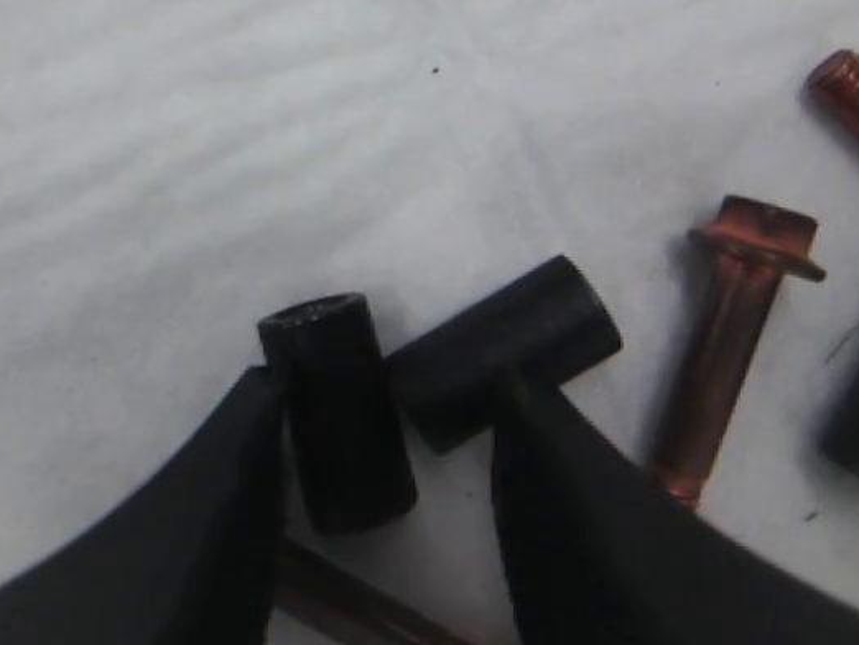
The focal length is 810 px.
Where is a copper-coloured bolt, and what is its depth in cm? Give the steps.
Position in the image: (734, 333)
Opposite edges: (648, 452), (784, 208)
Apparent size = √((784 - 648)² + (452 - 208)²) = 279 px
Actual size ≈ 4.8 cm
Depth = focal length · actual size / apparent size = 810 · 4.8 / 279 = 13.9 cm
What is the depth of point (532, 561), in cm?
10.1
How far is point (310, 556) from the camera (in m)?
0.135
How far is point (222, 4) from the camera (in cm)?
13.6
